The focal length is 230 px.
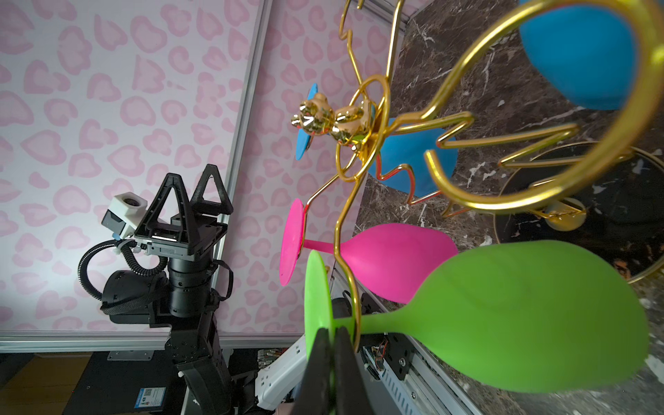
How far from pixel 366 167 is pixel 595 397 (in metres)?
0.324

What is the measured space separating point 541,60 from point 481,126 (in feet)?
0.945

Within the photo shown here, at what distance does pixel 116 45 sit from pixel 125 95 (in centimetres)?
10.2

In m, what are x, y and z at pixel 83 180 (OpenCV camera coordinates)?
(-0.601, -0.064, 0.565)

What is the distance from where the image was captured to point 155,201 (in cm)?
27.2

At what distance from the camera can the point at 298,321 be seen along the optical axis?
0.829 meters

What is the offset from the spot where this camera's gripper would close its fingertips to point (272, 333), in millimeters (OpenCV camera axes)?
(-198, 352, 706)

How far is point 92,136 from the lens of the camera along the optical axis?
0.554 metres

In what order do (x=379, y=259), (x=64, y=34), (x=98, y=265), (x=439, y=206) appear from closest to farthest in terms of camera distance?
1. (x=379, y=259)
2. (x=439, y=206)
3. (x=64, y=34)
4. (x=98, y=265)

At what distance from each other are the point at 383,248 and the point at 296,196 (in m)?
0.546

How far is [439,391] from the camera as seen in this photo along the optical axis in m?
0.383

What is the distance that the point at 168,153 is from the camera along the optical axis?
2.000 feet

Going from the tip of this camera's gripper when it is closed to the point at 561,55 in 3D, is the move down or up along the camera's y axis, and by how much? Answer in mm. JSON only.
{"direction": "up", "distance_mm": 132}

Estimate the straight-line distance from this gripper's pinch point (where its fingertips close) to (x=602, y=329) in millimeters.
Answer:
119

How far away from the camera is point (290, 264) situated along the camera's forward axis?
0.203 meters

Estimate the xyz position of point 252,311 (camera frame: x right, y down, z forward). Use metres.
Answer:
(-0.257, 0.318, 0.767)

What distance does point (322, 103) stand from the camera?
0.141 meters

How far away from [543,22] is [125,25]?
30.56 inches

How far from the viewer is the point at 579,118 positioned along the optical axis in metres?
0.280

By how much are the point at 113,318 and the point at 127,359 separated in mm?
594

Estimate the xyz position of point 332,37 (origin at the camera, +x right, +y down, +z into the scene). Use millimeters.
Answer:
(7, -471, 684)

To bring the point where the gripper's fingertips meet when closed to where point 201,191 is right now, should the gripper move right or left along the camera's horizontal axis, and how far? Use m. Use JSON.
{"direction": "left", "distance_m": 0.205}

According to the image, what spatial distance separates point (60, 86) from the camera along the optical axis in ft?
1.706

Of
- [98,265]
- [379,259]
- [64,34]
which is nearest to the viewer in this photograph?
[379,259]

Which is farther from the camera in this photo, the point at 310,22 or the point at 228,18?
the point at 310,22

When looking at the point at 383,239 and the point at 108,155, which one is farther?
the point at 108,155

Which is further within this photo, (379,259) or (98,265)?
(98,265)
